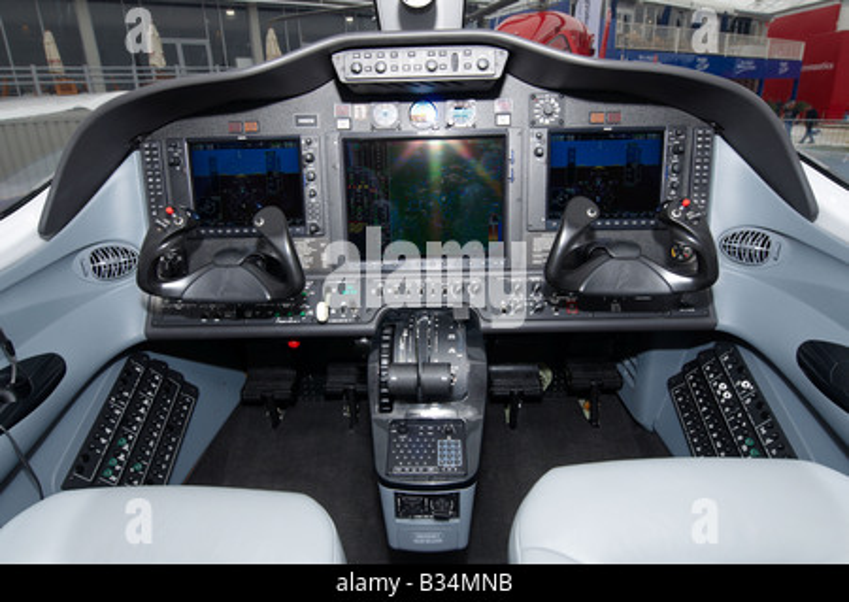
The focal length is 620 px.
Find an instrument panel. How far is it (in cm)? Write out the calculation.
Location: (429, 195)
Edge pixels: (151, 200), (706, 189)
Apparent size = sqrt((706 - 151)**2 + (200 - 189)**2) = 555 px
True size ~ 112.2 cm
Distance = focal length * true size / apparent size = 620 * 112.2 / 555 = 125.3 cm
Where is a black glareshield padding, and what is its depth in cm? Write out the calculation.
Location: (525, 65)
Edge pixels: (72, 138), (763, 104)
Apparent size = sqrt((763 - 72)**2 + (138 - 104)**2) = 692 px
True size ~ 125.1 cm
Distance = focal length * true size / apparent size = 620 * 125.1 / 692 = 112.1 cm
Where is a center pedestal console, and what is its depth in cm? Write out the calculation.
Location: (427, 425)
Edge pixels: (427, 550), (429, 310)
Apparent size = sqrt((429 - 427)**2 + (550 - 310)**2) = 240 px
True size ~ 44.4 cm
Distance = focal length * true size / apparent size = 620 * 44.4 / 240 = 114.7 cm
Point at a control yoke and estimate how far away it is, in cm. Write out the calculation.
Location: (631, 255)
Edge pixels: (549, 255), (715, 253)
Apparent size = sqrt((715 - 549)**2 + (255 - 253)**2) = 166 px
True size ~ 29.8 cm
Distance = focal length * true size / apparent size = 620 * 29.8 / 166 = 111.3 cm
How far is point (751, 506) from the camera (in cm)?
75.3
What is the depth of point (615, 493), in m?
0.78
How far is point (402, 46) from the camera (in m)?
1.11
